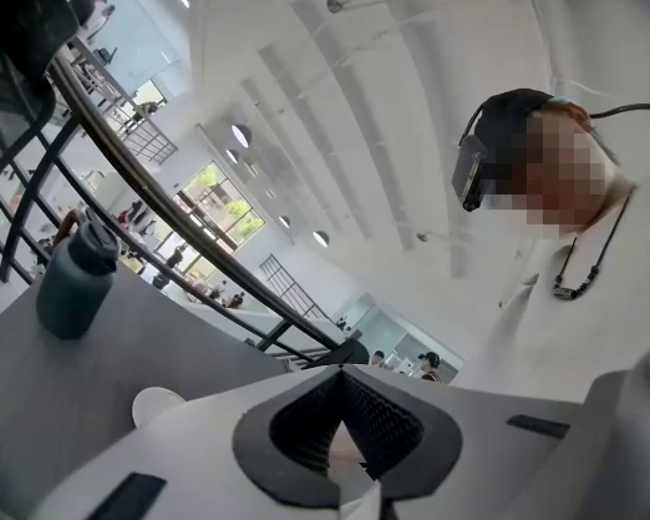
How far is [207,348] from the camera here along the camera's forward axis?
0.603 meters

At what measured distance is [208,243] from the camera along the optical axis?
0.686 meters

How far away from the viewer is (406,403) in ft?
0.195

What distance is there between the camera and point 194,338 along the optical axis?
23.20 inches

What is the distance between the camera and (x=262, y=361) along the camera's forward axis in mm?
808
